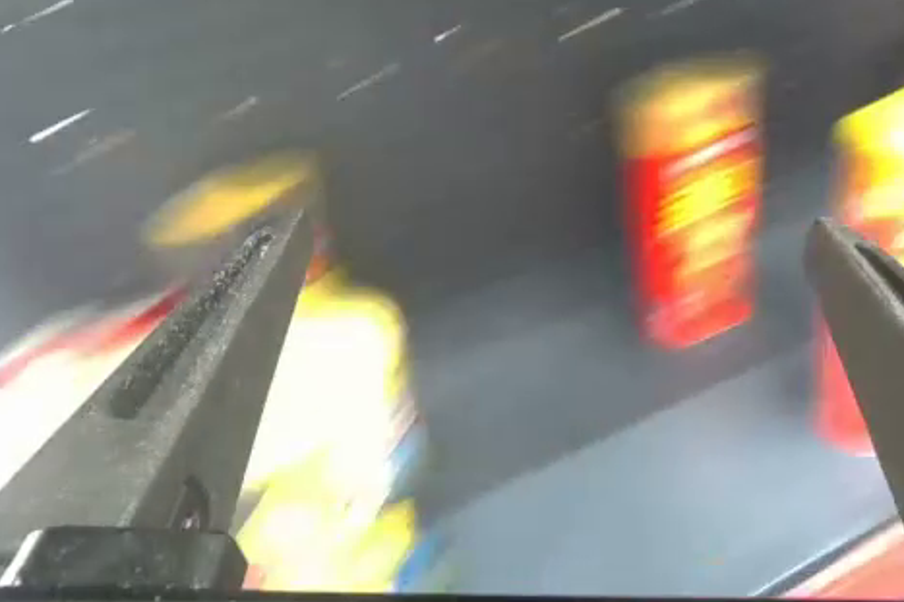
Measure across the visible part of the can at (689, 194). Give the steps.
Real size ≈ 24.0 cm
Opposite edges: (689, 60), (689, 345)
Size in the image = 345 - 60 = 285 px
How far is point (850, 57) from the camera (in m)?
0.61
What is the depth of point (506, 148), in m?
0.49
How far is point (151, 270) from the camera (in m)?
0.45
